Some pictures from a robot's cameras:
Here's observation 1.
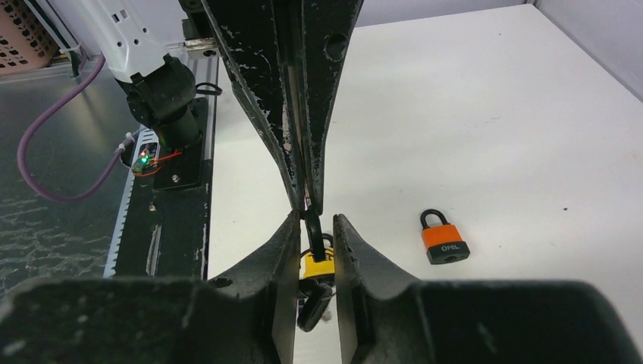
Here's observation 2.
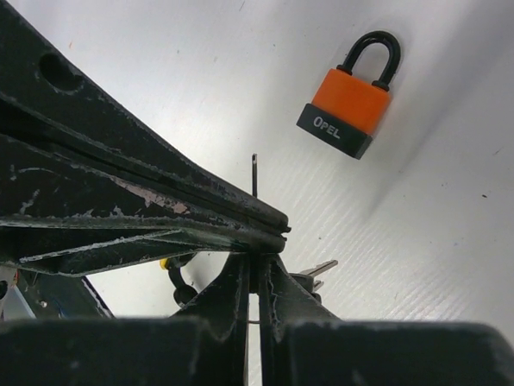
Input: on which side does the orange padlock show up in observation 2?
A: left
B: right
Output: B
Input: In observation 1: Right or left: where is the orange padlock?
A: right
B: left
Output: A
